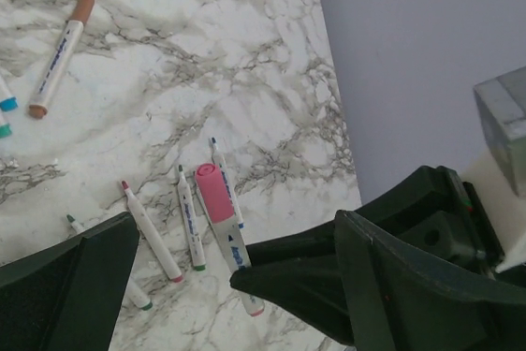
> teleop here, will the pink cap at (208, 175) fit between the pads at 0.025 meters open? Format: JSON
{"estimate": true}
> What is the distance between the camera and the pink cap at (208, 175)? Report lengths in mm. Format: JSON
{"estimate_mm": 172}
